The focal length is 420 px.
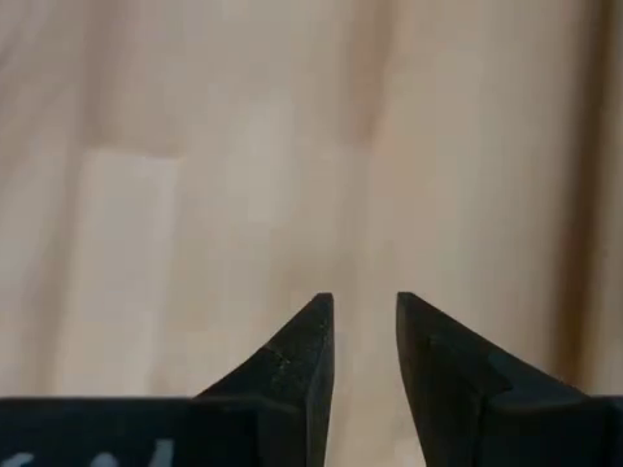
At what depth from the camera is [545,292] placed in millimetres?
220

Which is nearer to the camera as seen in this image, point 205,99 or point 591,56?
point 205,99

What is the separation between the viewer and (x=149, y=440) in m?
0.036

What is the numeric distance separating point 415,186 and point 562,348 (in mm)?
120

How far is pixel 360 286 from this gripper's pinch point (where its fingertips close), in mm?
101

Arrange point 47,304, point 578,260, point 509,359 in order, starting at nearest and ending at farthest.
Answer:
1. point 509,359
2. point 47,304
3. point 578,260

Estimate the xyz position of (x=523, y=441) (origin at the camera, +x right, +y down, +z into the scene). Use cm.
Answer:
(2.6, 2.5, 5.0)

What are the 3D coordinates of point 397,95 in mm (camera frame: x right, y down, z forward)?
(44, -70, 213)

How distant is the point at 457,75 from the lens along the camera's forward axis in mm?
217

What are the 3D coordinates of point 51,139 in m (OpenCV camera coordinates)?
(-0.118, -0.043, 0.194)

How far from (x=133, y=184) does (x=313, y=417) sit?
16.4cm

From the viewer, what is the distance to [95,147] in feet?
0.644

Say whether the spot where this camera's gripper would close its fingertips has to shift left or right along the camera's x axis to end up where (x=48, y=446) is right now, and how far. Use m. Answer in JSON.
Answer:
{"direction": "left", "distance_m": 0.038}

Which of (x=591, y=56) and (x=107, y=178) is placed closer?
(x=107, y=178)

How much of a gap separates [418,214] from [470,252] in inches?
1.35

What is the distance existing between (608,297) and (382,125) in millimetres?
142

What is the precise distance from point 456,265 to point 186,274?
0.441ft

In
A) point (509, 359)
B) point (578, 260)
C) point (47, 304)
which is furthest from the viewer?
point (578, 260)

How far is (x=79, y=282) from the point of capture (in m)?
0.195

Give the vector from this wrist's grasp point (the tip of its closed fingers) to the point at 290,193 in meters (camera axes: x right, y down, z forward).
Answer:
(-0.025, -0.039, 0.097)

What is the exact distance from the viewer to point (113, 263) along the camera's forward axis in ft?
0.644

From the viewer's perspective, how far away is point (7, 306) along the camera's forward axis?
0.191 meters

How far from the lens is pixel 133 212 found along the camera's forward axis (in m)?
0.198

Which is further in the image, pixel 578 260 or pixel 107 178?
pixel 578 260

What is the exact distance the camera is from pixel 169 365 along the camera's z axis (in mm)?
198

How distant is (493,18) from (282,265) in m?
0.172

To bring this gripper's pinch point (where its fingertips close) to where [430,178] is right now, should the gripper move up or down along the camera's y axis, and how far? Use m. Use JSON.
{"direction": "up", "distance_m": 0.048}
